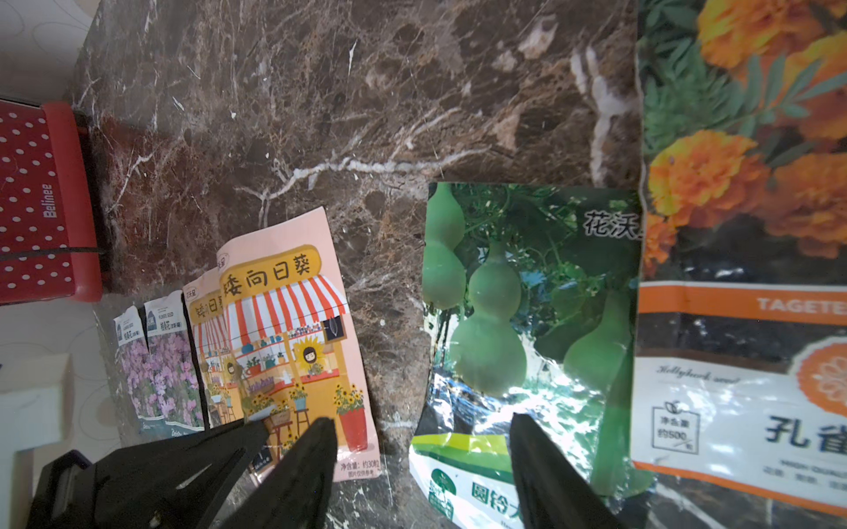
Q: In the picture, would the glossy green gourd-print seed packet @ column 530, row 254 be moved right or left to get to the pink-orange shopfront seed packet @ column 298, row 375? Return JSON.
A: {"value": "left"}
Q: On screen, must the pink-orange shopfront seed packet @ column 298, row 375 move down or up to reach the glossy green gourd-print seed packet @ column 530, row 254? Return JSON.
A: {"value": "up"}
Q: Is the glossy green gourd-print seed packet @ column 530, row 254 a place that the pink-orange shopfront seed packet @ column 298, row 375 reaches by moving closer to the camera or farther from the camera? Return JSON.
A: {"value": "closer"}
